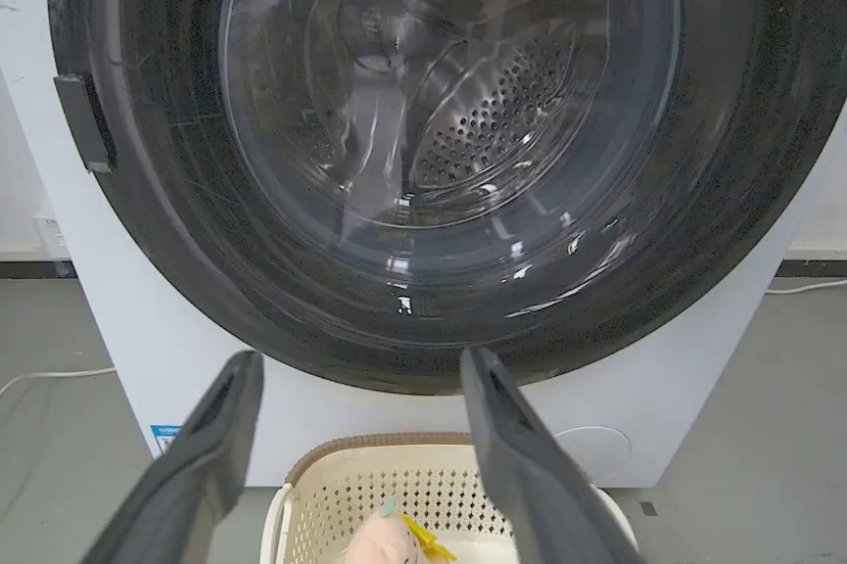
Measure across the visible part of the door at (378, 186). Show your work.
Real span ~ 47.4 cm
Edge pixels: (101, 186), (799, 186)
Span in pixels = 799 - 101 = 698 px
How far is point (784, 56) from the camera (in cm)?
28.4
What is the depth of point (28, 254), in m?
1.072
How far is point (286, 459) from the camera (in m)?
0.579
